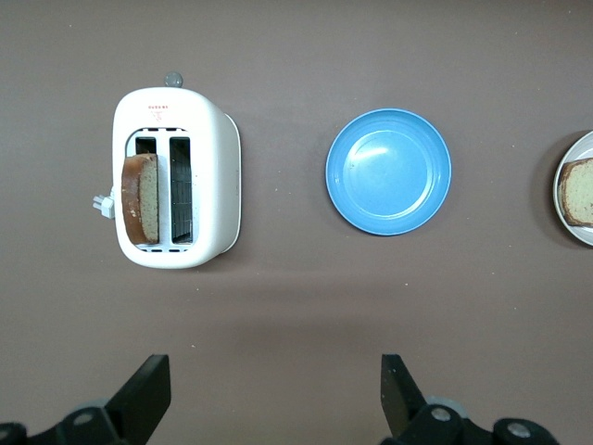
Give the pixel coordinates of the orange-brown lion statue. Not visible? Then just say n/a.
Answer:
n/a
Point to the toaster, then give the depth in centimetres. Not visible? Then just say n/a.
Answer:
x=208, y=185, 43 centimeters
